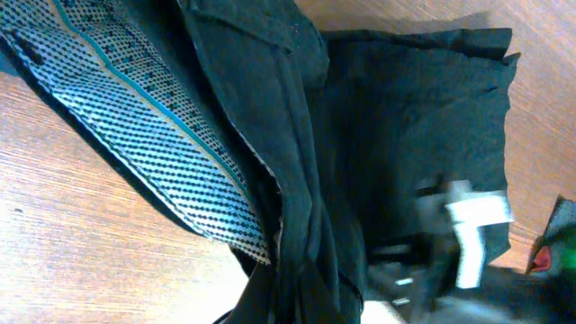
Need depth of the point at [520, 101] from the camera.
~40.5 centimeters

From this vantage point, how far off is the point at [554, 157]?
~45.7 centimeters

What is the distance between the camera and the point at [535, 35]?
~39.0 centimeters

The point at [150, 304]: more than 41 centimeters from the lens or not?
No

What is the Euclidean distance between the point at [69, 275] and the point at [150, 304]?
~7.2 centimeters

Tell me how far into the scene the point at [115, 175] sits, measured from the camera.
~24.0 centimeters

